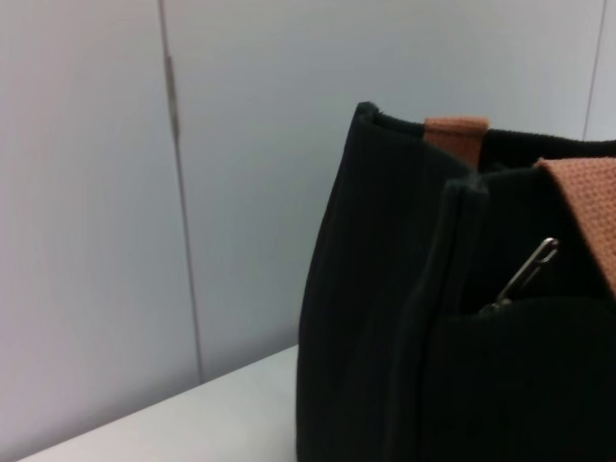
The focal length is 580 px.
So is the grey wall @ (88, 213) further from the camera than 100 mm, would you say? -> Yes.
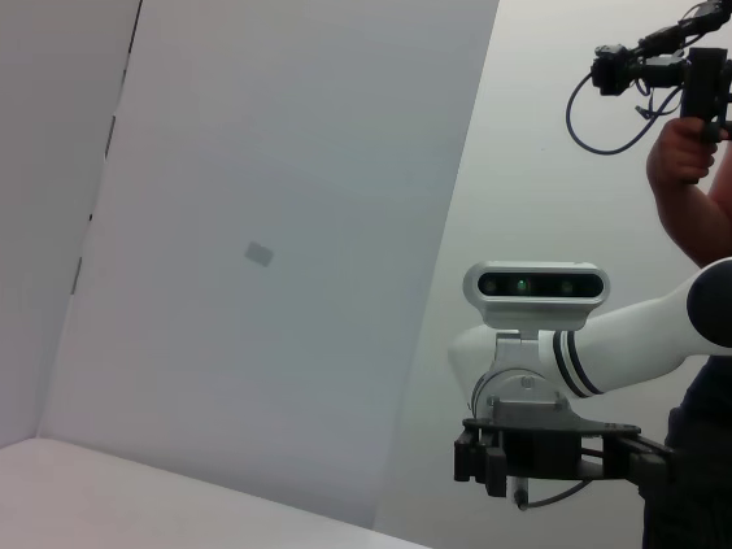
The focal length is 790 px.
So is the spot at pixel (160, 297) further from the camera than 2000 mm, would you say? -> No.
